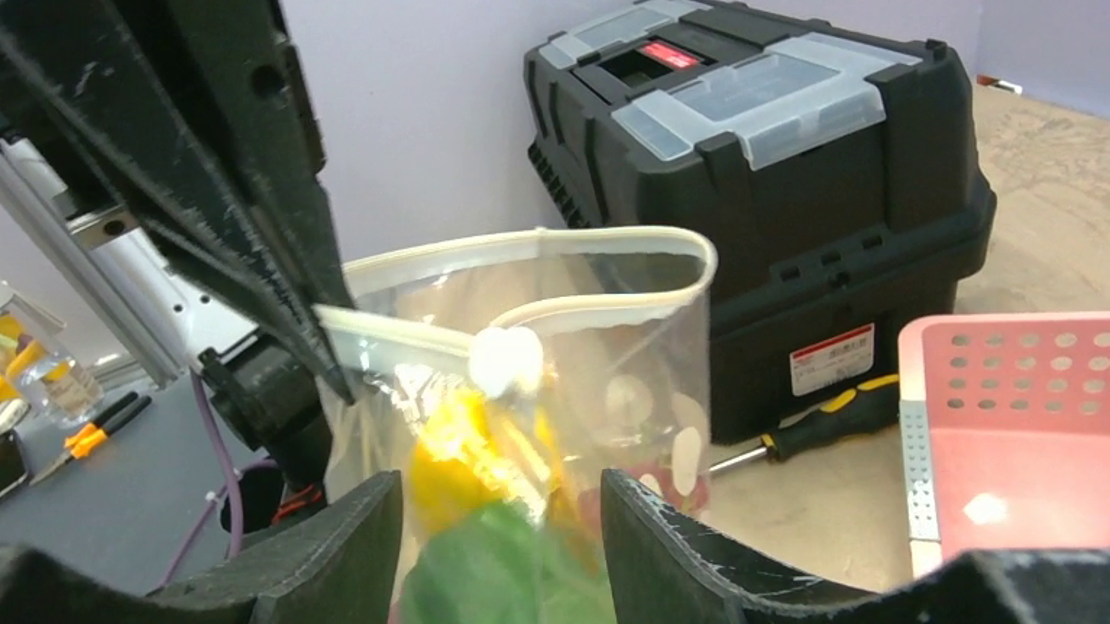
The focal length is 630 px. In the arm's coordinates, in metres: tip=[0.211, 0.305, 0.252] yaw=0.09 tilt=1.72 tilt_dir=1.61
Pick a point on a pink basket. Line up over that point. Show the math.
Pink basket: pixel (1005, 374)
Where the gripper would land: (497, 479)
Offset right in the image ≈ 0.233 m
Offset up in the image ≈ 0.166 m
Image right, in the arm's axes = (cos(yaw), sin(yaw)) = (cos(0.09), sin(0.09)) = (0.996, 0.090)
Image up, in the arm's axes = (-sin(yaw), cos(yaw)) = (-0.090, 0.996)
Move = offset right * image right + offset up * image up = 0.233 * (0.996, 0.090) + 0.166 * (-0.090, 0.996) = (0.217, 0.186) m
Target = tip + move = (0.211, 0.305) + (0.217, 0.186) = (0.428, 0.491) m
Distance to move = sqrt(0.217^2 + 0.186^2) = 0.286 m
Lined up before moving (within 0.02 m)? 0.286 >= 0.02, so no
